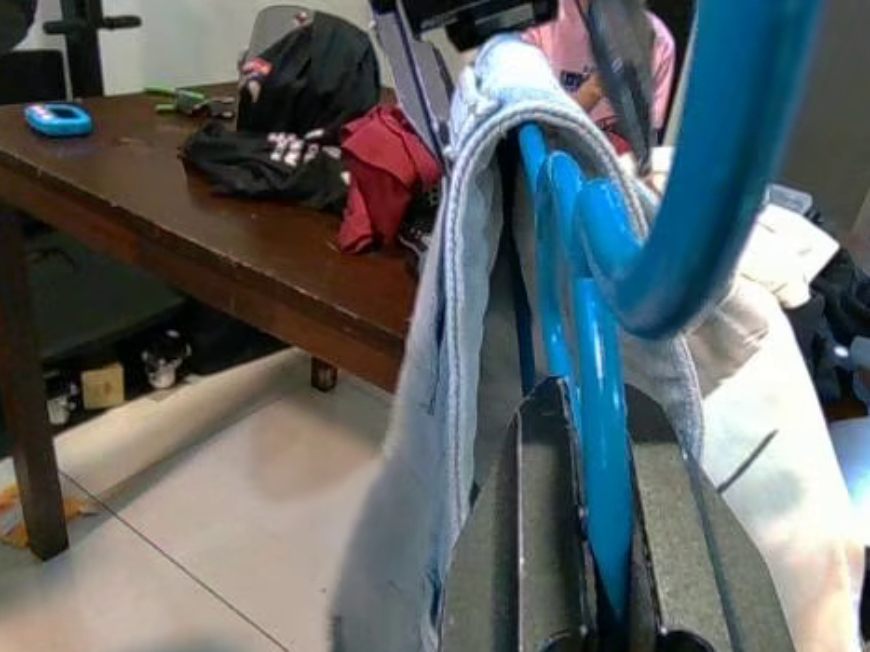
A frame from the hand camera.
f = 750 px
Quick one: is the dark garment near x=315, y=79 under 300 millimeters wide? Yes
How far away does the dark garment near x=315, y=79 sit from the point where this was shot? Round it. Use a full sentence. The dark garment near x=315, y=79 is at a depth of 80 centimeters.
